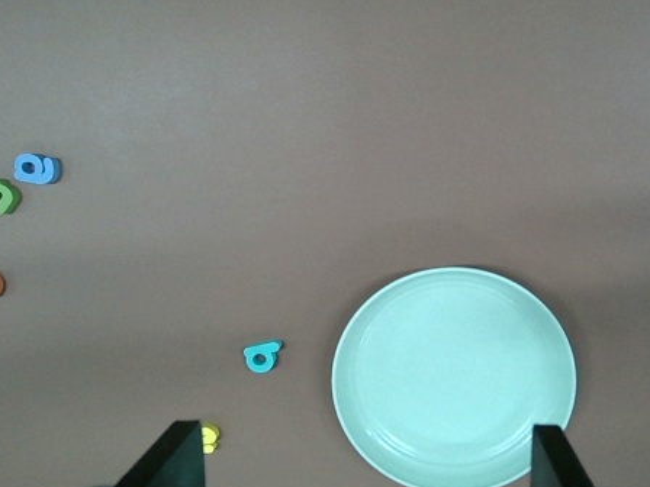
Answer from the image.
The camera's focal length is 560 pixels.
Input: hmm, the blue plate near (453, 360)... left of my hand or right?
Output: Right.
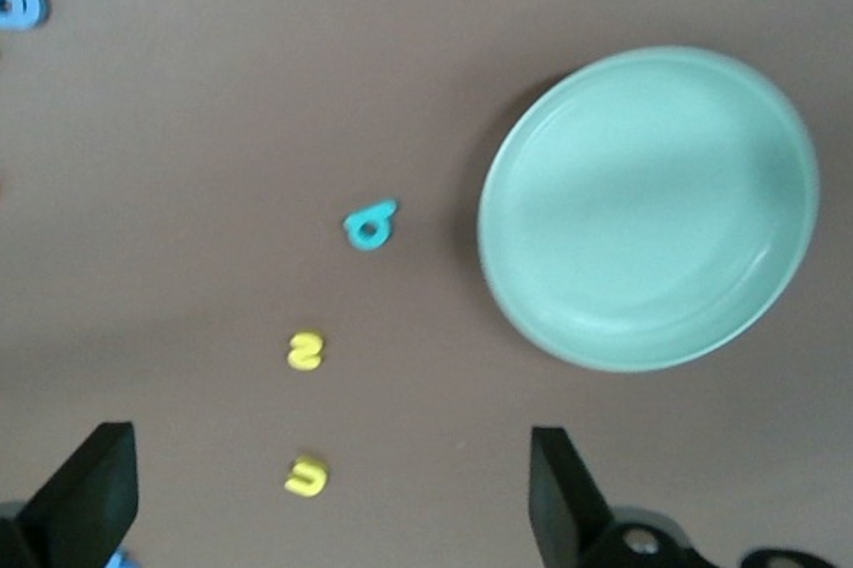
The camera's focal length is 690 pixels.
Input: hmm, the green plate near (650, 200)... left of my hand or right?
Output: Right.
